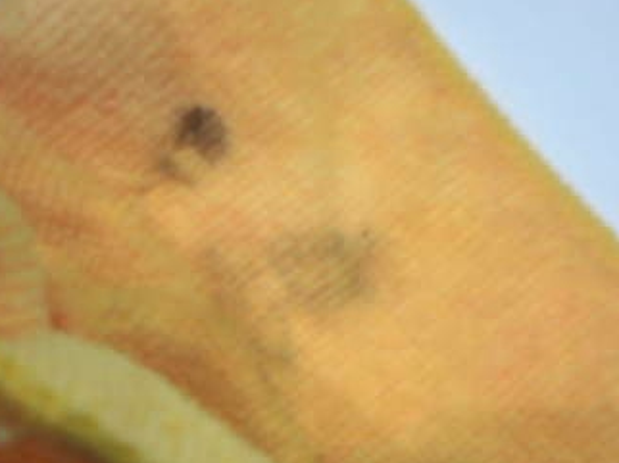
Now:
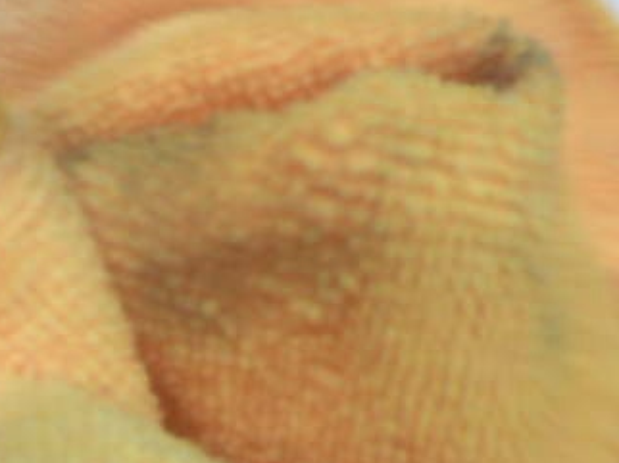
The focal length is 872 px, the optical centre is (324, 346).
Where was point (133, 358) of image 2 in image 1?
moved
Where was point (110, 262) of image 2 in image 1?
moved
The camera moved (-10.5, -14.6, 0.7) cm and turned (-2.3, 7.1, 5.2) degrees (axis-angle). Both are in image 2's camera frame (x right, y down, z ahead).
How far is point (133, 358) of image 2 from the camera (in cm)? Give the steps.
Match in image 1: it moved, so can't triangulate
Depth ≈ 8.7 cm
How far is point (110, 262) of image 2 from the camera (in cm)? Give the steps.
Match in image 1: it moved, so can't triangulate
Depth ≈ 9.0 cm
